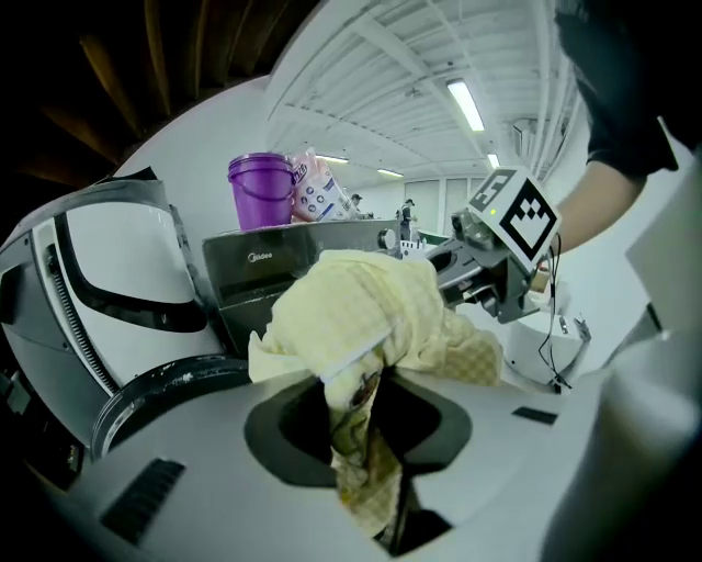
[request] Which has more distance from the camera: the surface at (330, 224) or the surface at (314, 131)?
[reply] the surface at (314, 131)
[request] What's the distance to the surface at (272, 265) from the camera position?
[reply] about 0.32 m
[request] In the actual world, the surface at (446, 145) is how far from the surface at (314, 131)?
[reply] about 2.69 m
